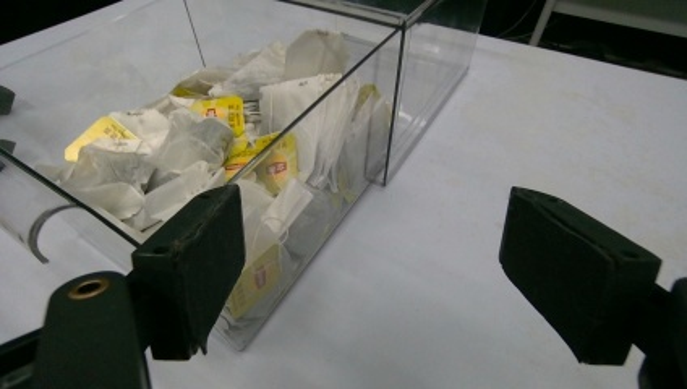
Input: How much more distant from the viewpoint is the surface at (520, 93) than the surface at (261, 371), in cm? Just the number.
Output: 15.6
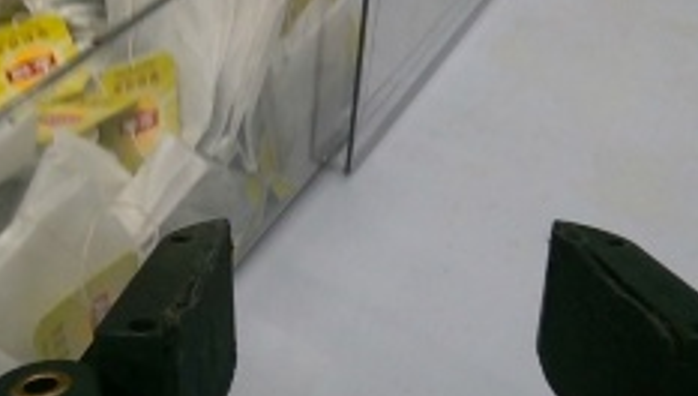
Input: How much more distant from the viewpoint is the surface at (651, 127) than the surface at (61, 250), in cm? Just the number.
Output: 14.5
